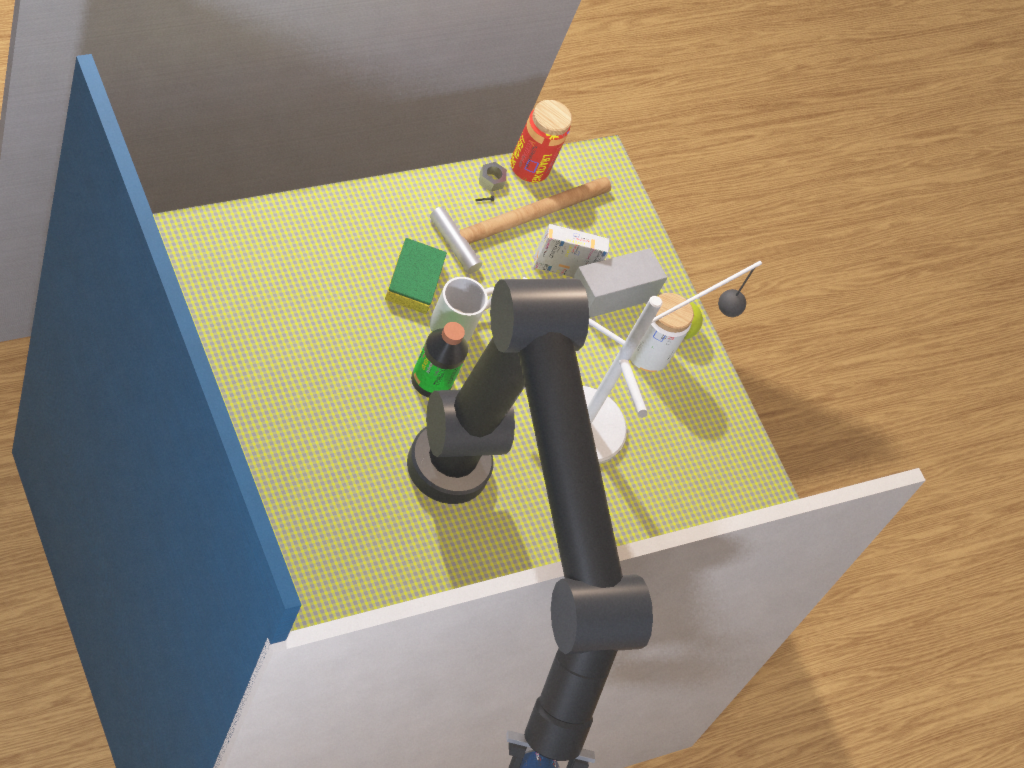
front-most of the hammer at (509, 220), the spot at (945, 222) = The hammer at (509, 220).
Euclidean distance the hammer at (509, 220) to the ball at (732, 303) = 43 cm.
the sponge at (416, 276) or the spot at (562, 298) in front = The spot at (562, 298).
distance camera to the ball at (732, 303) = 306 cm.
the jar at (663, 335) camera depth = 318 cm.
viewer distance to the spot at (439, 248) = 328 cm.
the spot at (933, 360) depth = 431 cm.
the spot at (77, 660) camera range = 349 cm.
